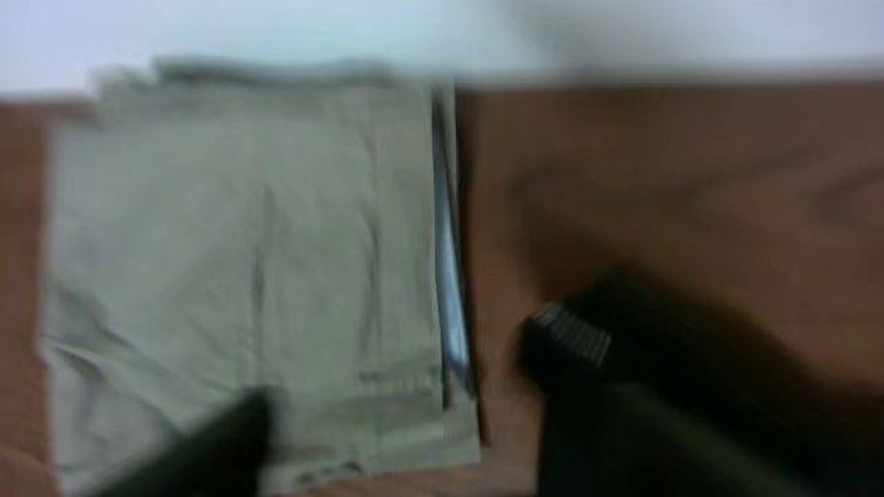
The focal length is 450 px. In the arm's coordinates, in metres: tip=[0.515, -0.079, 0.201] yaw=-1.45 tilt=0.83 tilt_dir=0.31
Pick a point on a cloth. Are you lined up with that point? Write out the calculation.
Cloth: at (241, 264)
Spot straight below the gripper: (507, 412)
Offset right in the image ~ -0.155 m
Offset up in the image ~ 0.083 m
Image right, in the arm's axes = (cos(yaw), sin(yaw)) = (cos(-1.45), sin(-1.45)) = (0.121, -0.993)
Image up, in the arm's axes = (-sin(yaw), cos(yaw)) = (0.993, 0.121)
Move = offset right * image right + offset up * image up = -0.155 * (0.121, -0.993) + 0.083 * (0.993, 0.121) = (0.064, 0.164) m
New position = tip + move = (0.515, -0.079) + (0.064, 0.164) = (0.579, 0.085) m
Length of the move = sqrt(0.064**2 + 0.164**2) = 0.176 m
Lined up (within 0.02 m)? 0.176 >= 0.02, so no
